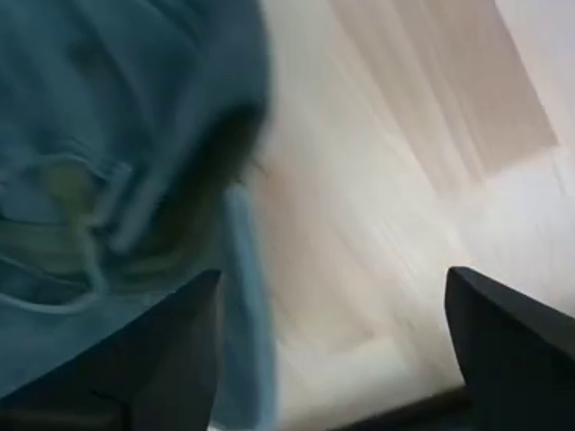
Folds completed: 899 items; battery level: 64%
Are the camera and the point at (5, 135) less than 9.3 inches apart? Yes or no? Yes
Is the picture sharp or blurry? Blurry
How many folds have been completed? 899 items
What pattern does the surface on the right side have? Wood planks in lighter and darker tones
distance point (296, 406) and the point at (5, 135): 7 inches
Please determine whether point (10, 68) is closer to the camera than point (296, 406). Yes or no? Yes
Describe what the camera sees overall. A crumpled blue-green fabric item with thin cord-like or trim details lies on the left, on a pale wooden surface. Two dark gripper fingers reach in from the lower left and lower right corners. The surface on the right is mostly clear.
